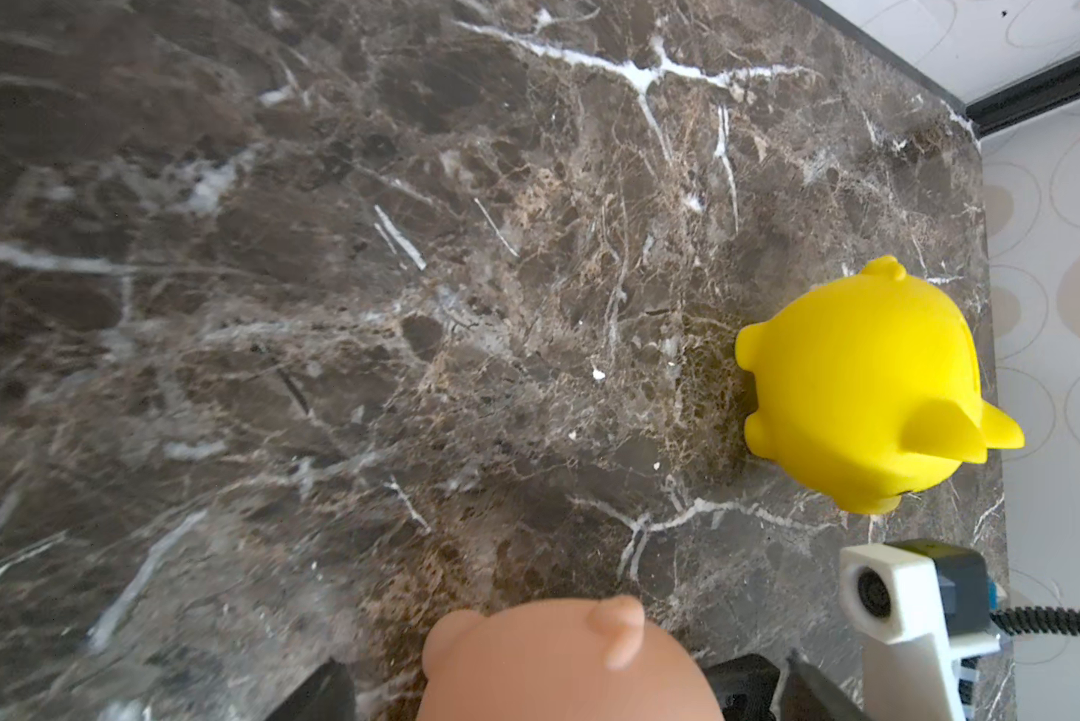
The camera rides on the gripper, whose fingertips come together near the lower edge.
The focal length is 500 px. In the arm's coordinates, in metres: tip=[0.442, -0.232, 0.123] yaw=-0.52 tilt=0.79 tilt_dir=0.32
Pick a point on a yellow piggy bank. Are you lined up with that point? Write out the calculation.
Yellow piggy bank: pixel (870, 421)
Where the gripper would land if it went straight down: (401, 578)
Offset right in the image ≈ 0.194 m
Offset up in the image ≈ 0.057 m
Image right, in the arm's axes = (cos(yaw), sin(yaw)) = (cos(-0.52), sin(-0.52)) = (0.868, -0.497)
Image up, in the arm's axes = (-sin(yaw), cos(yaw)) = (0.497, 0.868)
Move = offset right * image right + offset up * image up = 0.194 * (0.868, -0.497) + 0.057 * (0.497, 0.868) = (0.197, -0.047) m
New position = tip + move = (0.442, -0.232) + (0.197, -0.047) = (0.639, -0.279) m
Length of the move = sqrt(0.197^2 + (-0.047)^2) = 0.203 m
Lined up (within 0.02 m)? 0.203 >= 0.02, so no
